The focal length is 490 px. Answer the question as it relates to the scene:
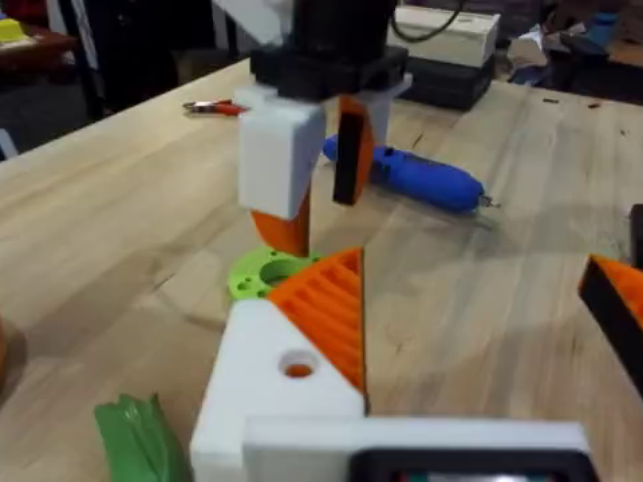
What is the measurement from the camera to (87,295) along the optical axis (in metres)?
0.425

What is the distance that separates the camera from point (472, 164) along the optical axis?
62.8 centimetres

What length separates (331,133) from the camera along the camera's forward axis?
27.88 inches

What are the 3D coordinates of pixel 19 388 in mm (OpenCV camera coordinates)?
(-205, 101, 348)

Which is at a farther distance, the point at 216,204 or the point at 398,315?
the point at 216,204

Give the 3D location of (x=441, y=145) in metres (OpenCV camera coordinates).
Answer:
(0.168, -0.134, 0.673)

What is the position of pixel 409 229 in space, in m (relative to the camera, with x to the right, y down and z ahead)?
(0.092, -0.012, 0.504)

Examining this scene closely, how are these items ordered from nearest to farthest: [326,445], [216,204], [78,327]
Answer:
[326,445], [78,327], [216,204]

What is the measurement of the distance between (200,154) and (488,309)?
415mm

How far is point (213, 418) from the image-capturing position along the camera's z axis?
11.7cm

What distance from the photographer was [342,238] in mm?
490

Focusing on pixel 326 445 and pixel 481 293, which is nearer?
pixel 326 445

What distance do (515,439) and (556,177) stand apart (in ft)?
1.897

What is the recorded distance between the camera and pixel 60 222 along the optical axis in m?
0.512

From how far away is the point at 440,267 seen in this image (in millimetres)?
454

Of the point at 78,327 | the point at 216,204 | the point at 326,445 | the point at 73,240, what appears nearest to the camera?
the point at 326,445

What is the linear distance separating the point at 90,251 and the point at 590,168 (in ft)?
1.964

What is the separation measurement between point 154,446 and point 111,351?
0.120m

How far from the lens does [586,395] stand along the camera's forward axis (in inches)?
13.23

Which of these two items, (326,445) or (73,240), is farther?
(73,240)

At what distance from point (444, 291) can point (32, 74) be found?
410.5 cm

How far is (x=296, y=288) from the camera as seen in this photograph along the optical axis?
166mm

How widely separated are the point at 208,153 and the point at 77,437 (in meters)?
0.404
